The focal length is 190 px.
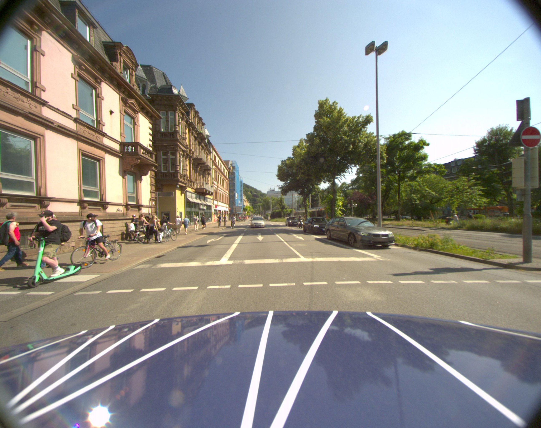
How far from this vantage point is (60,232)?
5022mm

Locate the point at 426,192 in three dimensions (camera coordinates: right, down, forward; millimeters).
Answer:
(47086, -7131, 57717)

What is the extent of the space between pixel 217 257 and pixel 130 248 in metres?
5.82

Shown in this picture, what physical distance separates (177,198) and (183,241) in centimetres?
959

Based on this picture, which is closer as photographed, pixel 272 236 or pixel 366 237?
pixel 366 237

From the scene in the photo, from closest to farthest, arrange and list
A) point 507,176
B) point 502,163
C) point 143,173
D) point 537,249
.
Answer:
point 507,176, point 537,249, point 143,173, point 502,163

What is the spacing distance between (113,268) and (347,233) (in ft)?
31.8

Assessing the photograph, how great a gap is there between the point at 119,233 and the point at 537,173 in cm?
5486

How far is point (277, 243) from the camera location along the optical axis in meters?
10.6

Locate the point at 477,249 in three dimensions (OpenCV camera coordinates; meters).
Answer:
(9.32, 1.52, 8.61)

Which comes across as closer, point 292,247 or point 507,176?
point 507,176

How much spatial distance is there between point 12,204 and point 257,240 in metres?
10.3

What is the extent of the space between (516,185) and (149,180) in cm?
1984

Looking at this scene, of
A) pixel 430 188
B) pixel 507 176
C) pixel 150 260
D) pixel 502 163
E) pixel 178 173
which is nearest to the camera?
pixel 507 176

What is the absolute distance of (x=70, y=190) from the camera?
8912 mm

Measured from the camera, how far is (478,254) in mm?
6940

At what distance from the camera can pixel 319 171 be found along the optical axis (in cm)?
2176

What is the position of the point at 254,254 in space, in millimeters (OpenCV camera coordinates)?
(-750, 1645, 8209)

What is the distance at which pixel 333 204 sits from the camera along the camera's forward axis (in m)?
20.1

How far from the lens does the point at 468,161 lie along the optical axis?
127 feet

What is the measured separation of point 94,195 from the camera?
10.6m

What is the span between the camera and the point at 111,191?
1145 centimetres
